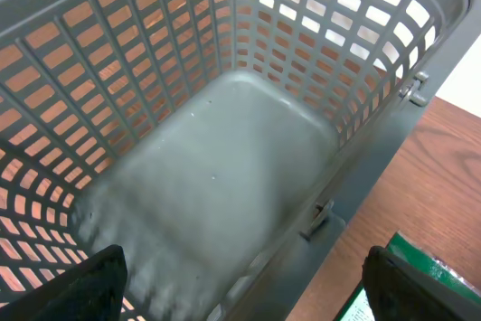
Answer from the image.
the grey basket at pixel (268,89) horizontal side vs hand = right
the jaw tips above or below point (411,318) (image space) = above
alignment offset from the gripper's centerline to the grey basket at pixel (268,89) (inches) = right by 1.6, then down by 1.6
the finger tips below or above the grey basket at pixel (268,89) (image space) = below
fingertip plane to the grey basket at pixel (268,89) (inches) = 16.6
